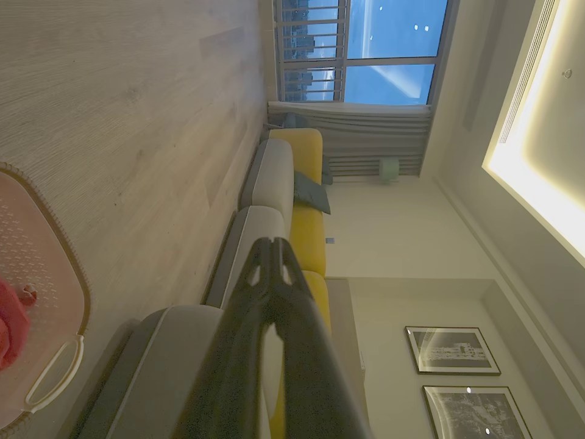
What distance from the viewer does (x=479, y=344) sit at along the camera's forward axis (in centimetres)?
265.4

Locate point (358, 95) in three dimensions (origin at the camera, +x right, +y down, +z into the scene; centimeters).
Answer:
(88.9, -168.7, 401.2)

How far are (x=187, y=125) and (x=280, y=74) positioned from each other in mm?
3006

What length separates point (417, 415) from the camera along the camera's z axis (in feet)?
7.15

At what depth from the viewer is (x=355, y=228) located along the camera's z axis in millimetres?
3423

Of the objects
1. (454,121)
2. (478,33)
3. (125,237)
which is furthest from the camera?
(454,121)

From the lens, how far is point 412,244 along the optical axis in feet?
10.52

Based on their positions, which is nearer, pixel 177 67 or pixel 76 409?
pixel 76 409

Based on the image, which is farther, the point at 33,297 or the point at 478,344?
the point at 478,344

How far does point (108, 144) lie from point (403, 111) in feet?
12.55

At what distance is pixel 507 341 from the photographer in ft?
8.70

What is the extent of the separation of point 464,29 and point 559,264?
2576 millimetres

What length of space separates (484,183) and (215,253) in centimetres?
315.2

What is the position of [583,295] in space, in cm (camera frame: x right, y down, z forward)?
(222.8, 58.3, 228.5)

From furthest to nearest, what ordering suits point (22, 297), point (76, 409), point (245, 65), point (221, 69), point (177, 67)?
point (245, 65) > point (221, 69) > point (177, 67) > point (76, 409) > point (22, 297)

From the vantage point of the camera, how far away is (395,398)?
2.27 m

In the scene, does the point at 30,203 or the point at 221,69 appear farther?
the point at 221,69

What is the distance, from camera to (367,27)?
11.621ft

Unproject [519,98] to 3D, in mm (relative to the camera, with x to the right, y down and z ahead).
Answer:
(2238, -1195, 2914)

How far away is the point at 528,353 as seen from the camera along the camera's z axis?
2448 millimetres

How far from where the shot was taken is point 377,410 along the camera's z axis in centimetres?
218.0

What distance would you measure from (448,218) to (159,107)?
11.428ft

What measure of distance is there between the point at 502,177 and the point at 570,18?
1487 mm
